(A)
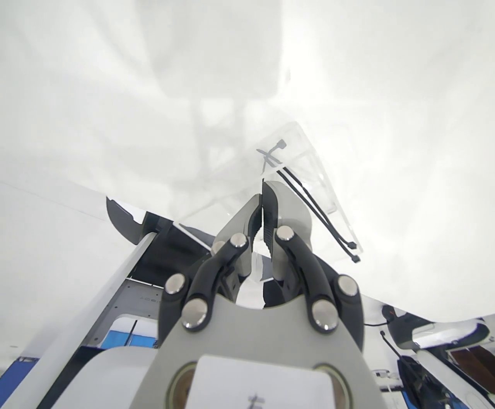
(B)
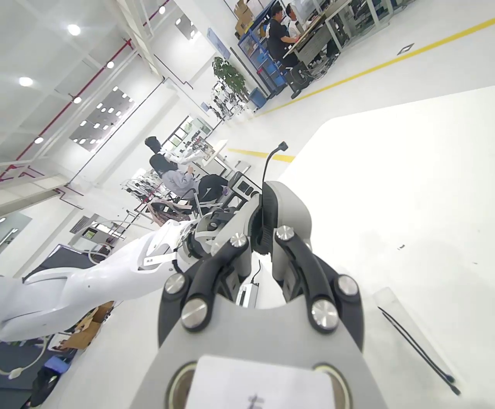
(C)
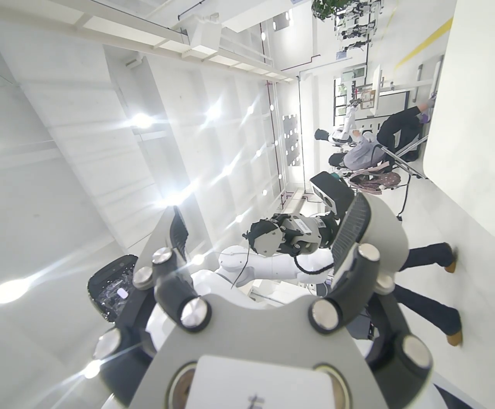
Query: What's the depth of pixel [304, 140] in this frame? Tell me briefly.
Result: Depth: 7461 millimeters.
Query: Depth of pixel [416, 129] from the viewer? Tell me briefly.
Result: Approximately 2052 millimeters.
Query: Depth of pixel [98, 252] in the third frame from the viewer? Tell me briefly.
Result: I'd estimate 4031 millimeters.
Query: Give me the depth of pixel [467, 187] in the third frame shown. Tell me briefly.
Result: 319 millimeters.
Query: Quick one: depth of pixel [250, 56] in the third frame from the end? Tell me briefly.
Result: About 92 millimeters from the camera.
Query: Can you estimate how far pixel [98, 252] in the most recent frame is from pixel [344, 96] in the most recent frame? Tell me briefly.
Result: About 8598 millimeters, straight-line.
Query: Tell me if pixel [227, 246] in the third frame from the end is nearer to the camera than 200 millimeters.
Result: Yep
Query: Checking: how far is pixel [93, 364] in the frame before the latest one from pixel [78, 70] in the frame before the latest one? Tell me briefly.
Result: About 6399 millimeters.
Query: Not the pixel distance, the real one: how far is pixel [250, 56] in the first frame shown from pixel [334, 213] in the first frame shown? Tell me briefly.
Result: Best guess: 138 millimeters.
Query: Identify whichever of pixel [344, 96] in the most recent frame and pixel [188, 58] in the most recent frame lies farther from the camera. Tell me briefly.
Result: It would be pixel [344, 96] in the most recent frame.
